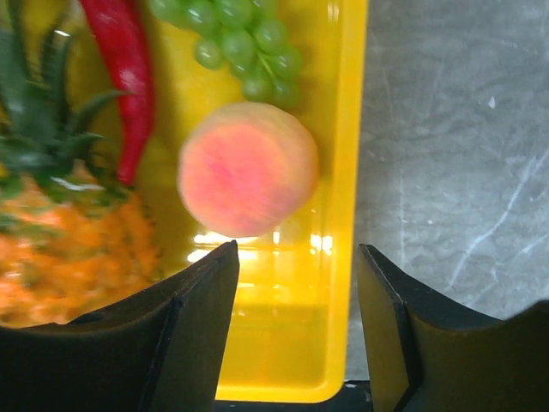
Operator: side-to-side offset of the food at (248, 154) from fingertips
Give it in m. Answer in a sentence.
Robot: The lateral offset of the food at (248, 154) from the gripper fingertips is 0.025 metres to the left.
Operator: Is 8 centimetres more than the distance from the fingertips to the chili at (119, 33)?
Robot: no
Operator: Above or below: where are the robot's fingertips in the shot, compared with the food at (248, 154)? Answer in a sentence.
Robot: The robot's fingertips appear below the food at (248, 154) in the shot.
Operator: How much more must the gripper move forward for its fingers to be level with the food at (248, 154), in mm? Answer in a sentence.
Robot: Measured along the approach axis, the fingertips are short of the food at (248, 154) by 52 millimetres.
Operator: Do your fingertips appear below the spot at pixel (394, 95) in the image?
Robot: Yes.
